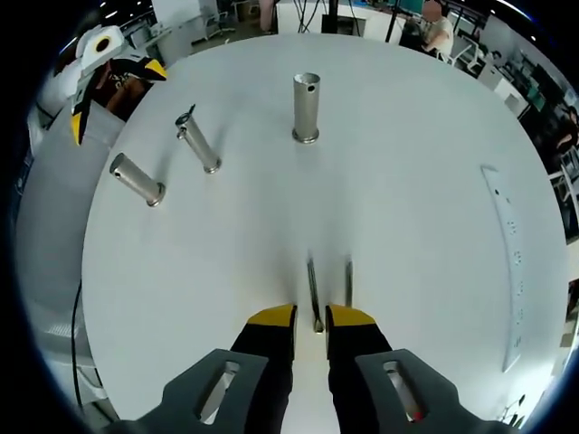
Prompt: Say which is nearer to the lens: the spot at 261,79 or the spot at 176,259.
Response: spot at 176,259

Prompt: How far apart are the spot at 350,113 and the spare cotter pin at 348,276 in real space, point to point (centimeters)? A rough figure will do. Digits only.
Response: 17

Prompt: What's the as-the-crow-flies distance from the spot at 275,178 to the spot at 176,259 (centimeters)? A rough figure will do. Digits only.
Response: 11

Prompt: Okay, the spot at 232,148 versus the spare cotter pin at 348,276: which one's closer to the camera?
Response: spare cotter pin at 348,276

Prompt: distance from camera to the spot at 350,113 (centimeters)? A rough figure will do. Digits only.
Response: 19

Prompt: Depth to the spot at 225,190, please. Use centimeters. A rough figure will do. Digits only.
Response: 15

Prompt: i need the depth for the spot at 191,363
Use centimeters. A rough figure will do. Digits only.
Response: 11

